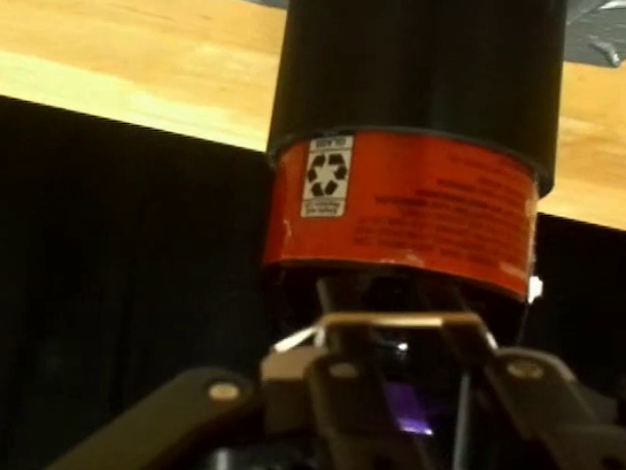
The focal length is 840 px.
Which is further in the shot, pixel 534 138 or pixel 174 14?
pixel 174 14

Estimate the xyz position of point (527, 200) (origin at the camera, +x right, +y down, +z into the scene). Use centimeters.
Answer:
(5.4, -0.9, 22.2)

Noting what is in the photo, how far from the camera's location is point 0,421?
1.925 ft

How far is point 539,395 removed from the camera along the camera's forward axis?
0.125 m

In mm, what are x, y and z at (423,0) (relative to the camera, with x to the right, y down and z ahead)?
(27, -58, 211)

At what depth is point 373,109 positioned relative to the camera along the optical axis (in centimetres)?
20.7

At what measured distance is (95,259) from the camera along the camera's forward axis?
638mm

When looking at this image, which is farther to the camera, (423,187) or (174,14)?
(174,14)

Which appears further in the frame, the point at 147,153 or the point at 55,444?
the point at 147,153

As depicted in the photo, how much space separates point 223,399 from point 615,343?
2.761 ft

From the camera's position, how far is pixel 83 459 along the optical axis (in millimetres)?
103

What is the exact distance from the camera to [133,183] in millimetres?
650

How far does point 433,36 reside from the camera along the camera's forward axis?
0.210 m

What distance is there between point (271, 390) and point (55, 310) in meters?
0.527

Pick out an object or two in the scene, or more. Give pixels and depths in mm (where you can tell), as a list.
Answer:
- cup (407,205): 202 mm
- pale rubber band (401,321)

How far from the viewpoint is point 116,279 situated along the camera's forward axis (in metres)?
0.639

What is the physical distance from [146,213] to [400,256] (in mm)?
478

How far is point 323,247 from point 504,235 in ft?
0.148
